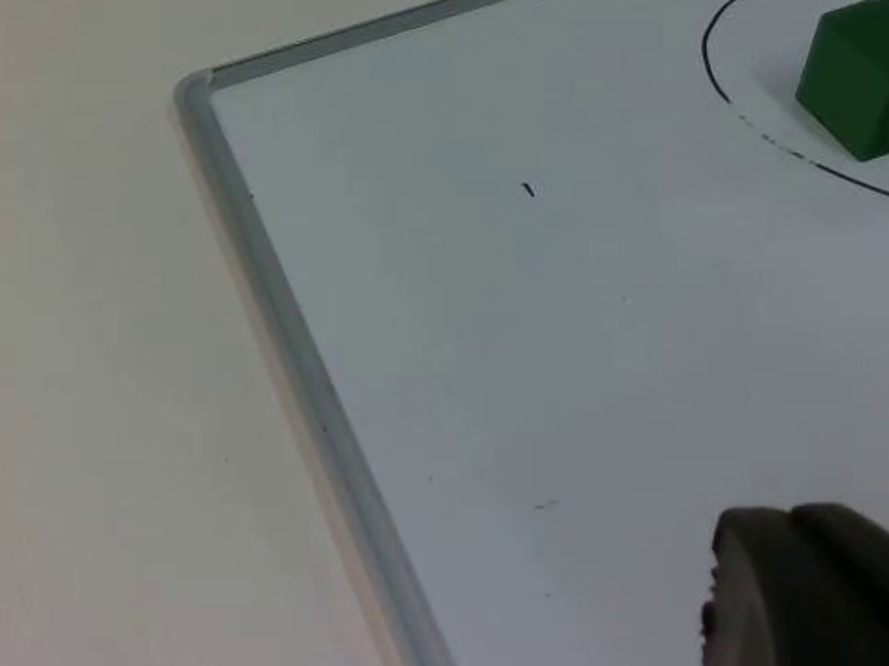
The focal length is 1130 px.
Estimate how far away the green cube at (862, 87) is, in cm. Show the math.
Actual size ≈ 6.9 cm
Endpoints: (862, 2), (862, 159)
Apparent size = 159 − 2 = 157 px
Depth = focal length × actual size ÷ apparent size = 1130 × 6.9 ÷ 157 = 49.7 cm
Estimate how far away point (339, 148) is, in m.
0.555
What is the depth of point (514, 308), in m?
0.479
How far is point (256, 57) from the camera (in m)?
0.605
